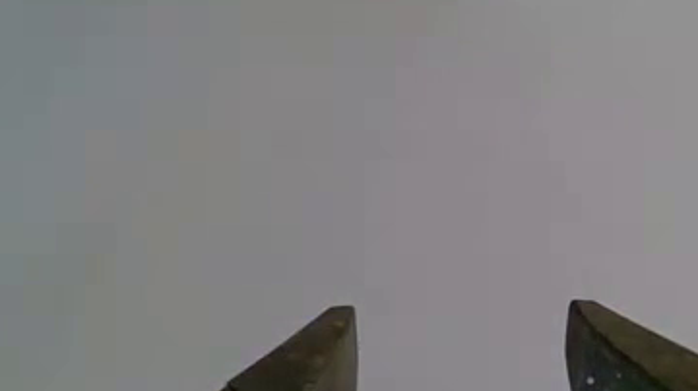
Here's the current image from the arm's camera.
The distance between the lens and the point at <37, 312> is 12 in.
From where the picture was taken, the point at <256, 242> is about 12 in away.
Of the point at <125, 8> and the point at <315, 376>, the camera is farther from the point at <125, 8>.
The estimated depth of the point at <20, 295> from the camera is 12 in.
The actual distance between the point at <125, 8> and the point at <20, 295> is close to 6 in.
